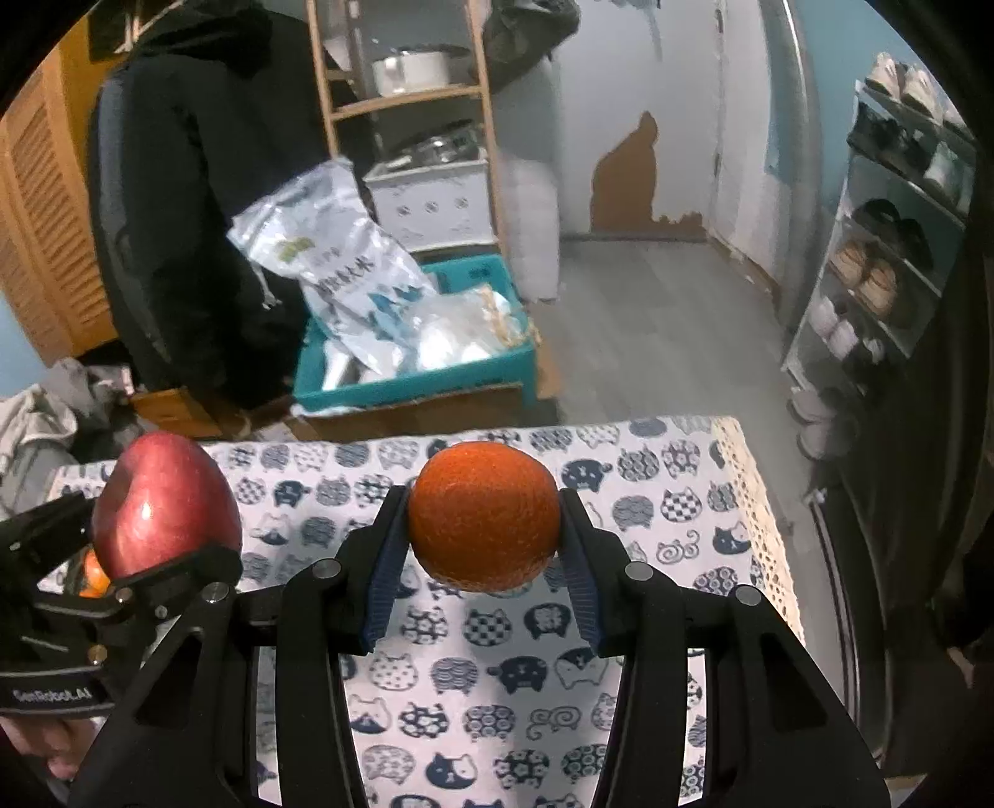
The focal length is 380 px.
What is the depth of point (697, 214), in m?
1.35
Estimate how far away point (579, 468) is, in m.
0.35
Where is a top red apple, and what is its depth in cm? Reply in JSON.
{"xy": [167, 500], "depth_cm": 9.3}
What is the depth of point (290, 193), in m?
0.46
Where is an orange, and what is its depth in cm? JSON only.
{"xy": [484, 503], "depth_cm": 9.5}
